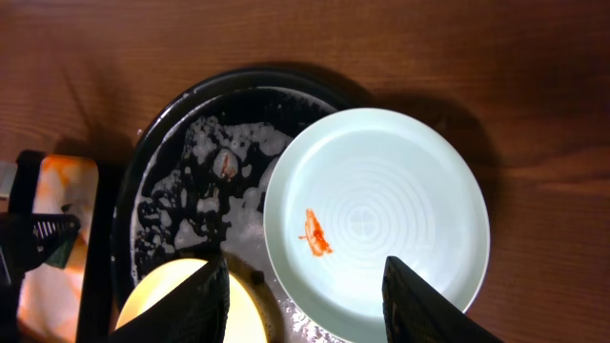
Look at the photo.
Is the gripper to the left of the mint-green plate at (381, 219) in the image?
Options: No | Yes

Yes

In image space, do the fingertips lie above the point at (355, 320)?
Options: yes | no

yes

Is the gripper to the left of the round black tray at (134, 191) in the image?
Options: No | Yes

No

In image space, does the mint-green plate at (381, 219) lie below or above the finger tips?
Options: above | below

above

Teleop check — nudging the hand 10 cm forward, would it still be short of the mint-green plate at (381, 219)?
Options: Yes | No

Yes

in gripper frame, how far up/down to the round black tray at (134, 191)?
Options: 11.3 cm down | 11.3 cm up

11.3 cm down

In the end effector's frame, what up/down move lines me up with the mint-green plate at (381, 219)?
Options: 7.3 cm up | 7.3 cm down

7.3 cm down

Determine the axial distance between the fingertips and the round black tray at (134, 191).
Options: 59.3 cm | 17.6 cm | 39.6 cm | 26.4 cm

26.4 cm

